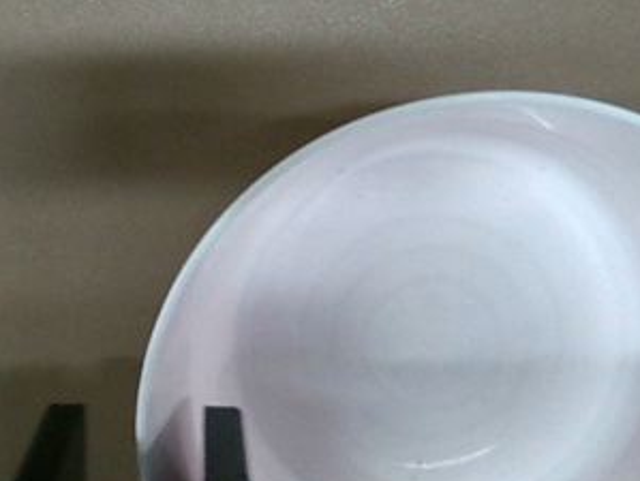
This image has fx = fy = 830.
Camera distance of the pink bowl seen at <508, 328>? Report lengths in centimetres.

19.4 centimetres.

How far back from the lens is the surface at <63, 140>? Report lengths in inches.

6.8 inches.

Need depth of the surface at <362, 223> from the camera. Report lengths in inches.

7.2 inches.

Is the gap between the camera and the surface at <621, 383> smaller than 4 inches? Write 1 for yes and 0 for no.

0

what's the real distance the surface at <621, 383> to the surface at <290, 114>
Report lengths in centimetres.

9.3 centimetres.

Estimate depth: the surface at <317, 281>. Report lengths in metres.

0.186 metres.

